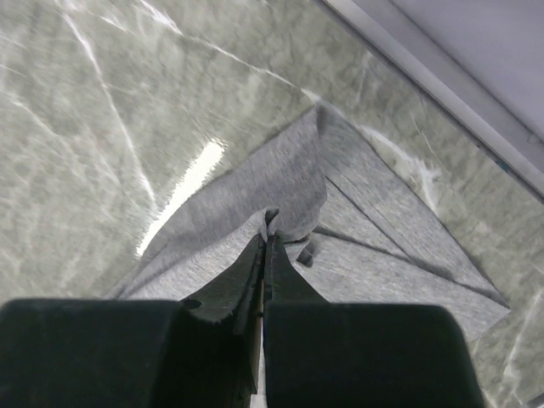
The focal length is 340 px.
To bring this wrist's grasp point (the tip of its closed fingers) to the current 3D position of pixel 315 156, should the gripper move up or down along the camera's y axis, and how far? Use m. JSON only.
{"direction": "up", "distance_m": 0.048}

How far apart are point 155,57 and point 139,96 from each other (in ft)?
0.088

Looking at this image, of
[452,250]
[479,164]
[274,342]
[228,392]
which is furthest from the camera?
[452,250]

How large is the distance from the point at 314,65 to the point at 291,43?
1.8 cm

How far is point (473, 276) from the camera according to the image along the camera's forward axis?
242mm

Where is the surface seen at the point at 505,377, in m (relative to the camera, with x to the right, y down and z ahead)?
(0.189, 0.146, 0.275)

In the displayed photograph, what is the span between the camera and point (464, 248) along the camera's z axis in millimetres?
234

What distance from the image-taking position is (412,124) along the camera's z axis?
0.206m

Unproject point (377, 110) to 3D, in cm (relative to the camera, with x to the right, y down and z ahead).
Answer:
(6.1, -5.6, 20.5)

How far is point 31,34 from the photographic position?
20.6cm

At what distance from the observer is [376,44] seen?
20.5cm

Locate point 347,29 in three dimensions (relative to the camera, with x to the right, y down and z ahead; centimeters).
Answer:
(4.0, -10.1, 19.4)

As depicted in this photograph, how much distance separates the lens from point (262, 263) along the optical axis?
0.112m

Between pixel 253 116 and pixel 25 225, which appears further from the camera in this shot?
pixel 25 225

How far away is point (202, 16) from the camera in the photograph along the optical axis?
19.4cm

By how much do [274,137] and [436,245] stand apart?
0.136m

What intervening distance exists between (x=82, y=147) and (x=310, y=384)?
0.825 ft

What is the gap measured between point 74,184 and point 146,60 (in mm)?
108

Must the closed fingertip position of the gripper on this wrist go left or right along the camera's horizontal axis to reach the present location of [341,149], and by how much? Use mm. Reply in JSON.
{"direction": "right", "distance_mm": 45}

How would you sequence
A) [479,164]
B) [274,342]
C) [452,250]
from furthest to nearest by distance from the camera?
1. [452,250]
2. [479,164]
3. [274,342]

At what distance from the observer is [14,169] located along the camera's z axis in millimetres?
242

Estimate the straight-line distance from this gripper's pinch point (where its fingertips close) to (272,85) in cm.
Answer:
10.6

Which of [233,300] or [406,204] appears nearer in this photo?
[233,300]

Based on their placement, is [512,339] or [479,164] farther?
[512,339]

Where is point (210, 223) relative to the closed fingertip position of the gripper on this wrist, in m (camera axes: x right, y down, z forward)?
(-0.044, -0.004, 0.090)

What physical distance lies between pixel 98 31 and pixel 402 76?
0.187m

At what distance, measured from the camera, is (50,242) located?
0.264 metres
